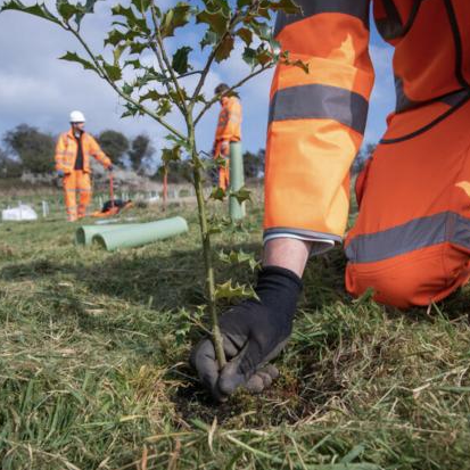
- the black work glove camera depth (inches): 27.8
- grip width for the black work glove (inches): 4.0
